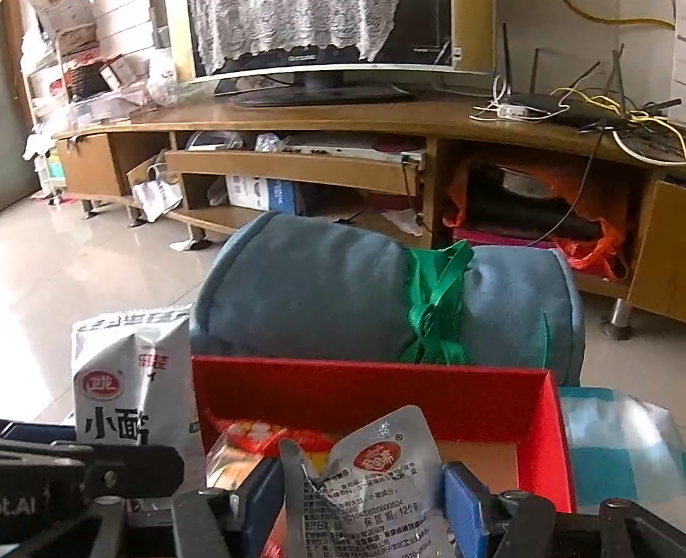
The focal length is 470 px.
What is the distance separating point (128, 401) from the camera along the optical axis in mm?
160

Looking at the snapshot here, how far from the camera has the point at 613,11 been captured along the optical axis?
2.715ft

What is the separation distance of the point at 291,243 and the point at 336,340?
0.119 m

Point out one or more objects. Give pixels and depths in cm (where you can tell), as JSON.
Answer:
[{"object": "wooden TV stand", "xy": [344, 128]}, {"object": "crumpled silver snack packet", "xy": [376, 504], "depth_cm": 12.3}, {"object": "red box", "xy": [376, 391], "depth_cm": 34.3}]

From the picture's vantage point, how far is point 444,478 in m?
0.123

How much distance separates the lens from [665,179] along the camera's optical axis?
63.8cm

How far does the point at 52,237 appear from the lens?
1.671 m

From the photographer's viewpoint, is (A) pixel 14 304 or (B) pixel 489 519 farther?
(A) pixel 14 304

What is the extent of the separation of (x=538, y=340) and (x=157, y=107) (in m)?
1.369

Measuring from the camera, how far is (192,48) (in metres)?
1.210

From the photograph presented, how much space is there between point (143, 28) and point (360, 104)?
41.63 inches

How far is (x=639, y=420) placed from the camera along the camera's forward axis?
1.079 feet

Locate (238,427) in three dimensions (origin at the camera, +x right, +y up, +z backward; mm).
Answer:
(-68, -93, -287)

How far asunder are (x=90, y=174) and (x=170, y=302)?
2.580 ft

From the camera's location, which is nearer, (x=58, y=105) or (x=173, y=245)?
(x=173, y=245)

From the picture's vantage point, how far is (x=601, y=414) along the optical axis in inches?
13.65

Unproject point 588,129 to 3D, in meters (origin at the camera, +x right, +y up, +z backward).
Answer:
(0.427, 0.283, -0.736)
